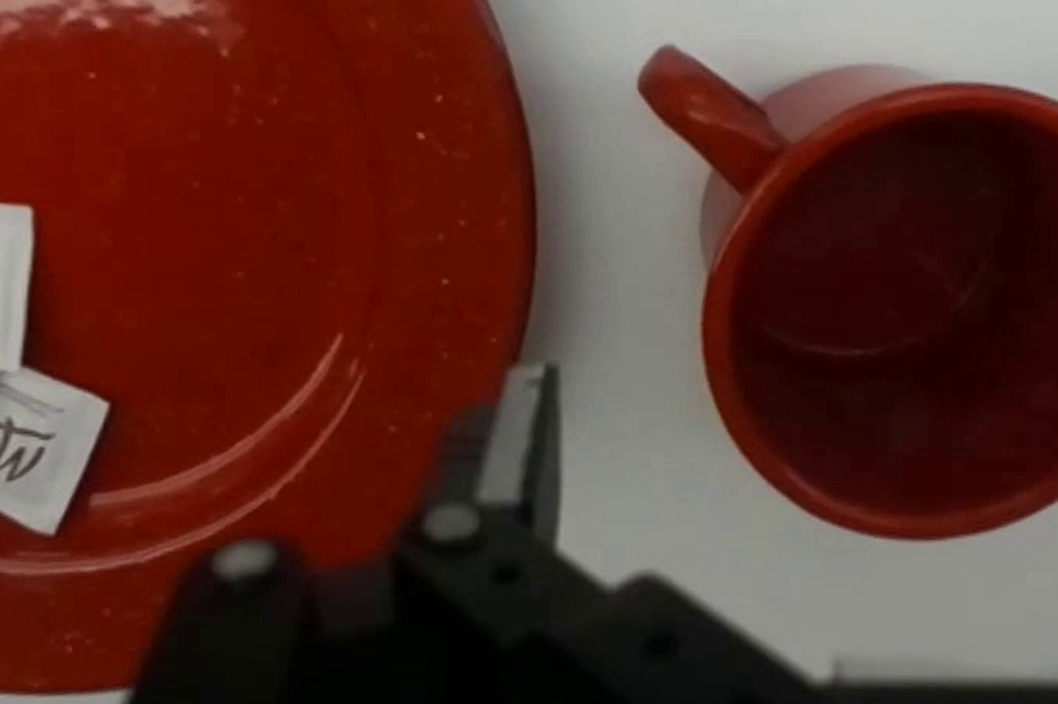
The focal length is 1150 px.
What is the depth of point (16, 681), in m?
0.307
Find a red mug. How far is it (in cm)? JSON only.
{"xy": [946, 294], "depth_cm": 29.6}
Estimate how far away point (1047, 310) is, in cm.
26.1
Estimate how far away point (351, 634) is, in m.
0.108
